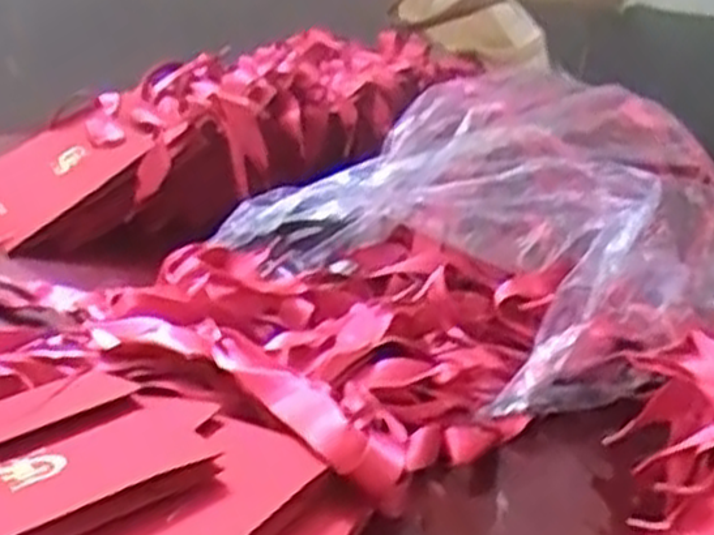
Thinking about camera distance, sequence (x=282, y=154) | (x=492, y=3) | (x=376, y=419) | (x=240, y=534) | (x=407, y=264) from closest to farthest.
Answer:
(x=240, y=534) → (x=376, y=419) → (x=407, y=264) → (x=282, y=154) → (x=492, y=3)

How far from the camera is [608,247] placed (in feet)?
1.983

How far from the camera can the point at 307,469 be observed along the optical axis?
45.7 centimetres

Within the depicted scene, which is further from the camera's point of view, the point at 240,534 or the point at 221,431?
the point at 221,431

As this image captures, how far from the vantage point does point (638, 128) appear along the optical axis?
0.845m

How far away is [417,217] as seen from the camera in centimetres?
75.3

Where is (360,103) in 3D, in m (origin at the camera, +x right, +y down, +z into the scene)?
(0.004, -0.152, 0.931)

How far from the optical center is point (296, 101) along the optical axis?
887 mm

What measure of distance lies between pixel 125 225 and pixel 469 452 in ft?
1.257

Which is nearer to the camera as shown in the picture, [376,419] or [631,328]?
[376,419]

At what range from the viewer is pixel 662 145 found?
2.754 feet

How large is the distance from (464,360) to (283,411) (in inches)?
6.31

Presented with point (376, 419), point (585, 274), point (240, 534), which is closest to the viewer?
point (240, 534)

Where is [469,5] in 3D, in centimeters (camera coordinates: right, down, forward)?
(13.6, -31.7, 122.0)

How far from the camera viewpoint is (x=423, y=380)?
59.5 cm

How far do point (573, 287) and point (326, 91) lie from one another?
1.372 ft

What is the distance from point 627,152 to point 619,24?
65.2cm

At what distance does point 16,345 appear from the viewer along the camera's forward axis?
1.938 feet

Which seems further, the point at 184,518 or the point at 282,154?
the point at 282,154

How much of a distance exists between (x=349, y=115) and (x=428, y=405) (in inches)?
16.28

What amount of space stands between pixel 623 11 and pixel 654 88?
12.5 cm

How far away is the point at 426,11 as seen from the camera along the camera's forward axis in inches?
52.05

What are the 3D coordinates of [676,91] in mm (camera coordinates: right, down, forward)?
(420, -231, 1333)
